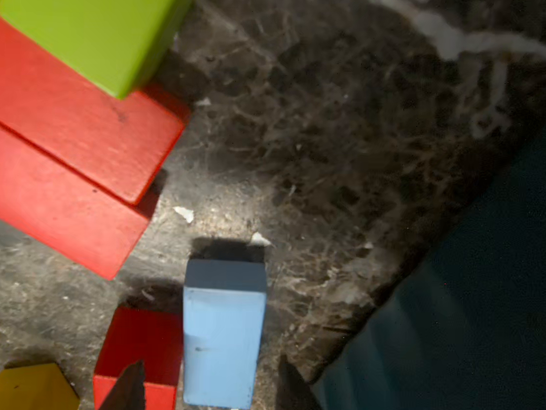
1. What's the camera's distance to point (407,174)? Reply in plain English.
From the viewpoint of this photo, point (407,174) is 11.6 centimetres away.
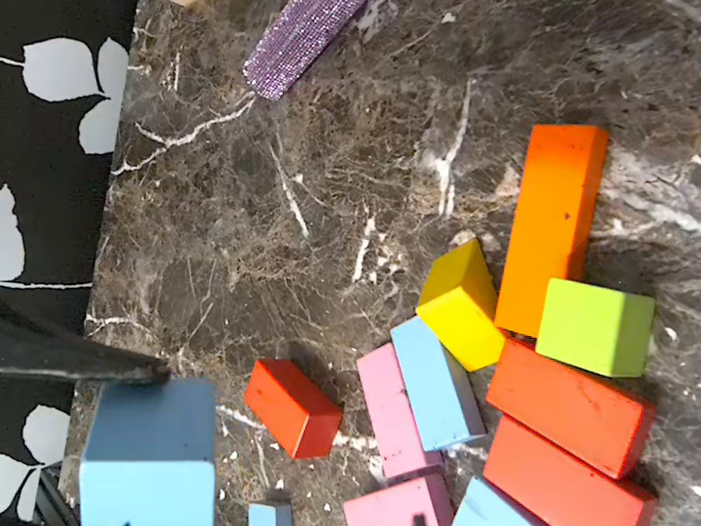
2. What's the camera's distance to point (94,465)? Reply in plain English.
From the viewpoint of this photo, point (94,465) is 12.0 centimetres away.
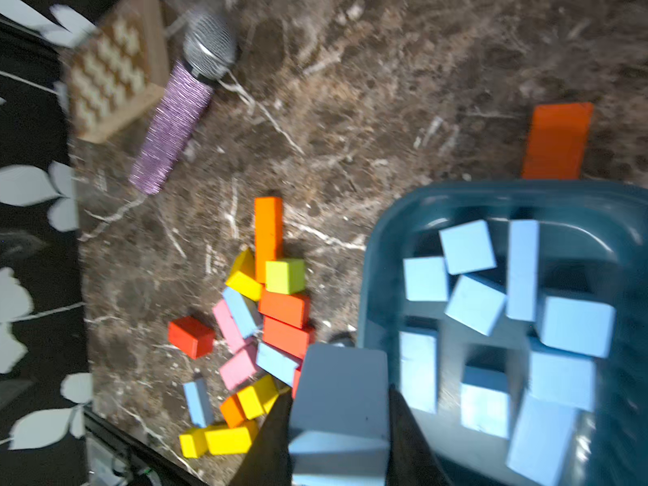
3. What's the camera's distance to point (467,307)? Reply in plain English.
From the viewpoint of this photo, point (467,307) is 18.5 centimetres away.
